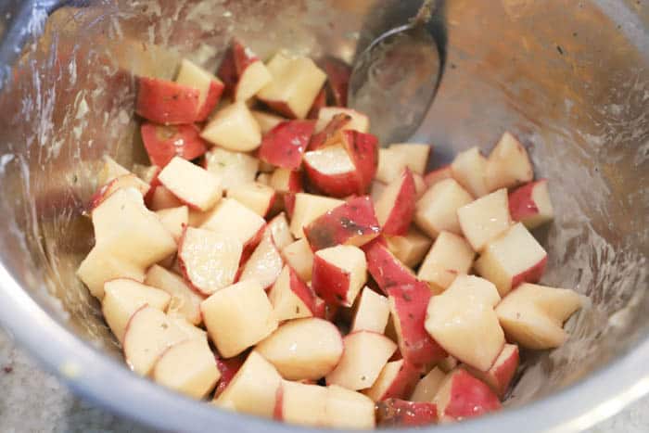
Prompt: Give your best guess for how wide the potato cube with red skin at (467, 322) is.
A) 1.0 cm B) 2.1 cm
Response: B

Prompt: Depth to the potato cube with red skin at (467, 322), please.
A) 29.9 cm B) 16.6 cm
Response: A

